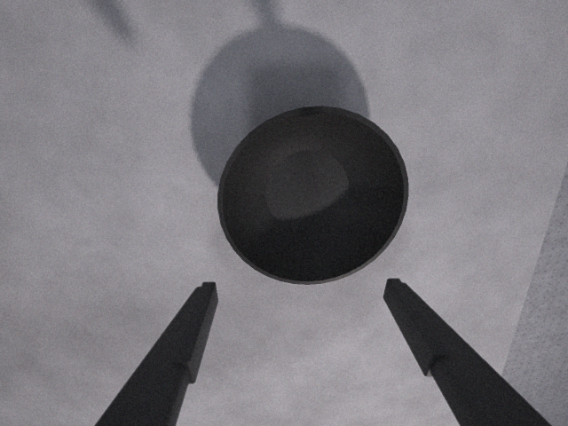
the bowl located at (x=312, y=195) camera depth = 18.1 cm
depth excess of the surface at (x=510, y=309) over the surface at (x=465, y=153) = 6.8 cm
depth reading for the surface at (x=273, y=239) = 18.5 cm
farther target (the surface at (x=129, y=209), the surface at (x=374, y=85)) = The surface at (x=129, y=209)
nearest pick (the surface at (x=105, y=314), the surface at (x=25, y=106)) = The surface at (x=25, y=106)
distance the surface at (x=374, y=85) to the bowl located at (x=312, y=195) = 8.3 cm
distance from the surface at (x=105, y=314) to the surface at (x=25, y=106) = 17.9 cm
Distance (the surface at (x=465, y=153), the surface at (x=273, y=239)) = 15.5 cm
